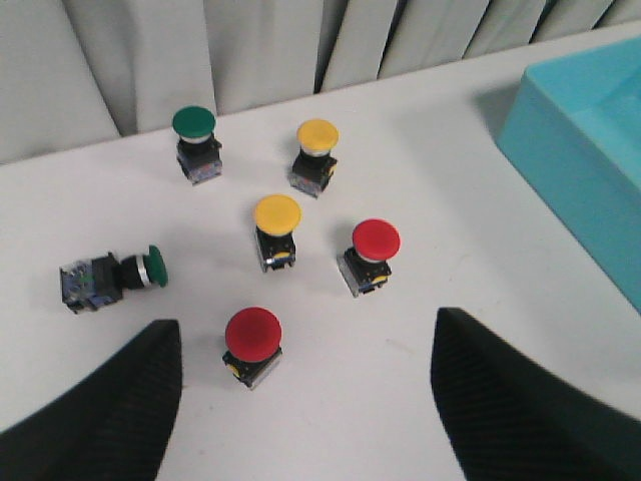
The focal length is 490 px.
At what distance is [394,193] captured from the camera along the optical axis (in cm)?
51.2

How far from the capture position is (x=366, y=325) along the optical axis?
431mm

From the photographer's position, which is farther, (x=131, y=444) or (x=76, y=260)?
(x=76, y=260)

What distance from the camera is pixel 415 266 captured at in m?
0.47

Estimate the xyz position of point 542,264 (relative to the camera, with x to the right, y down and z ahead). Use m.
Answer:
(0.216, 0.044, 0.481)

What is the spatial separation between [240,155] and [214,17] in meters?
0.14

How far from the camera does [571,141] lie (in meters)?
0.46

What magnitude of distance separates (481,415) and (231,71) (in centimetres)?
48.0

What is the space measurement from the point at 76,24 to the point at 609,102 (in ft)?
1.95

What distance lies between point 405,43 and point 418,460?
43.3cm

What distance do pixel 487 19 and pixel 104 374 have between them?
2.077 ft

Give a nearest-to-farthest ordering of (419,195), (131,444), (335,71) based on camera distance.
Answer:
(131,444) → (419,195) → (335,71)

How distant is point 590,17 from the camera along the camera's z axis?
681mm

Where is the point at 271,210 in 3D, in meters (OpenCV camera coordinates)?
(-0.039, -0.006, 0.396)

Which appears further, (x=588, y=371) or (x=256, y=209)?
(x=588, y=371)

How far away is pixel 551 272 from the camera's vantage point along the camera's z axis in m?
0.48

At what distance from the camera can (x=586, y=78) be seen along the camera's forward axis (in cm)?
54.5

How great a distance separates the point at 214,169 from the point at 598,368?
39.5cm

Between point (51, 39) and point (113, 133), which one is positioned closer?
point (51, 39)

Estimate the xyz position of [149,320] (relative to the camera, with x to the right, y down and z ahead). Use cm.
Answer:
(-14.4, 8.5, 41.6)

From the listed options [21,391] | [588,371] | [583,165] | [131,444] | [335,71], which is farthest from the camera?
[335,71]

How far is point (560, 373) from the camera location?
1.389 feet

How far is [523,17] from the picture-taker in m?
0.62
